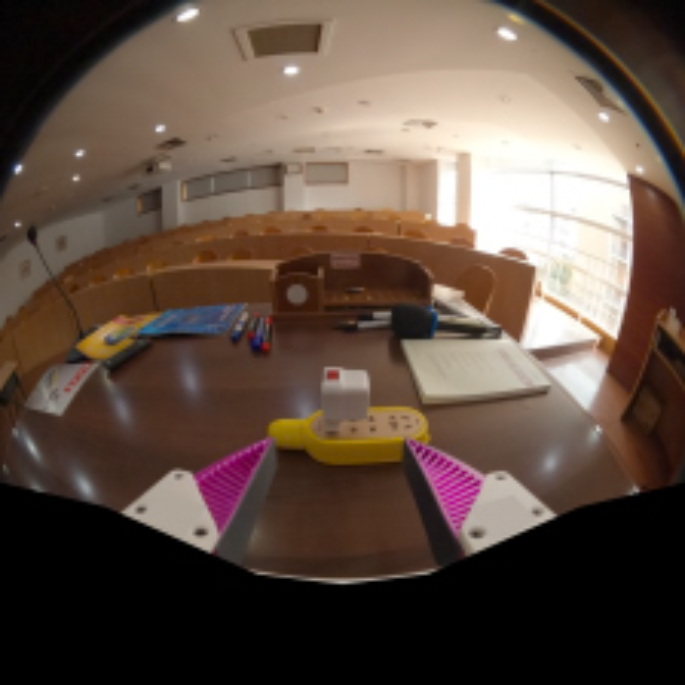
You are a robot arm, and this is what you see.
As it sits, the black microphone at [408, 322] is 0.06 meters tall.
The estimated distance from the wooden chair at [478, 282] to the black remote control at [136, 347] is 2.11 meters.
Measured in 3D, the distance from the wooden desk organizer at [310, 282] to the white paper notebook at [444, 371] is 0.37 meters.
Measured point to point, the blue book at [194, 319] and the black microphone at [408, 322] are 0.54 meters apart.
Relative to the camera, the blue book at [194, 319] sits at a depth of 0.64 meters.
